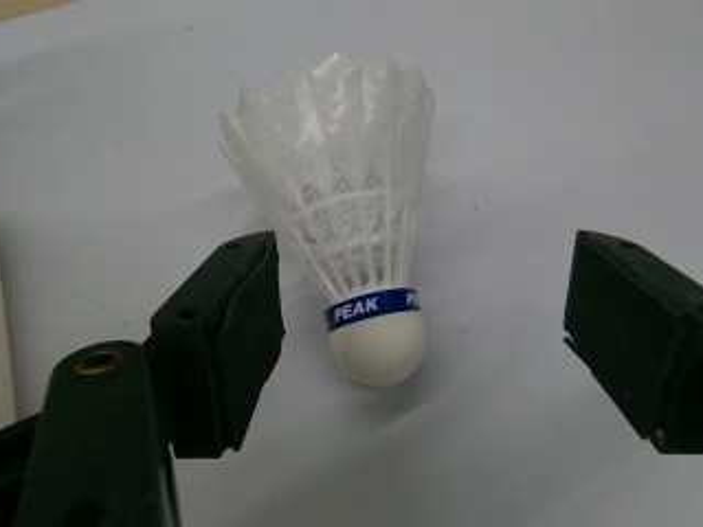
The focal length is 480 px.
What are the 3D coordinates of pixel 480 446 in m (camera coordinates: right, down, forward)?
(0.034, 0.049, 0.124)

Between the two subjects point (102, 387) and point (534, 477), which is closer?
point (102, 387)

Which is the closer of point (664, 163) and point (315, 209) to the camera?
point (315, 209)

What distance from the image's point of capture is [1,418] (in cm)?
13.0

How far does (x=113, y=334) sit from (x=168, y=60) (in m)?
0.129

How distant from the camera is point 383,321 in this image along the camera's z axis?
118mm

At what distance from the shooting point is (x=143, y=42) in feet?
0.738

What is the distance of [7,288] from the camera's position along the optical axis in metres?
0.164

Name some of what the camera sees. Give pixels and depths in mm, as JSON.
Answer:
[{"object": "shuttlecock", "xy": [354, 249], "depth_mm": 122}]

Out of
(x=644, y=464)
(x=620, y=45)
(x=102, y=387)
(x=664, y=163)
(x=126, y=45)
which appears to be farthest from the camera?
(x=126, y=45)

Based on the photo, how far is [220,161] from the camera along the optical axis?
184 mm

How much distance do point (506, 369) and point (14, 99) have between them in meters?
0.225

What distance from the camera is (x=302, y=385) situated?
0.453ft

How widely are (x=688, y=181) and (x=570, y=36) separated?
0.282ft

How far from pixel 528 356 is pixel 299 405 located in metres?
0.067

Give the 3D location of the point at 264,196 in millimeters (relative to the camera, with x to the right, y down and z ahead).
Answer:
(-23, -18, 131)

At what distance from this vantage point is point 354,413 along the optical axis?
0.434 feet

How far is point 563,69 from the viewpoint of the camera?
0.191m
